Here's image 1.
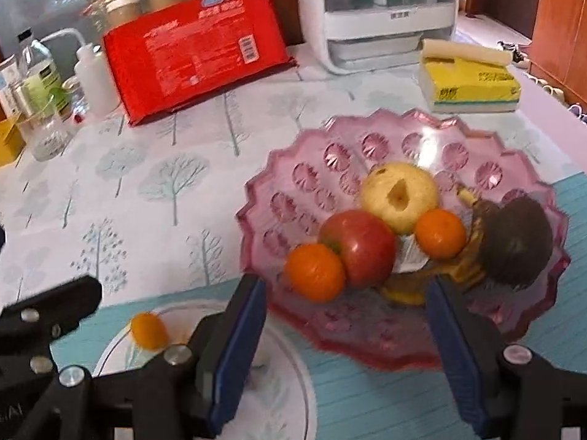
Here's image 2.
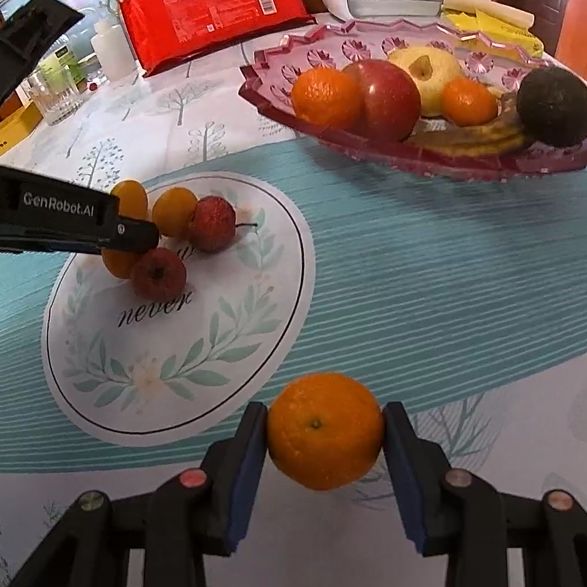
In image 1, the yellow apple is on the right.
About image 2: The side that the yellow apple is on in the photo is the right.
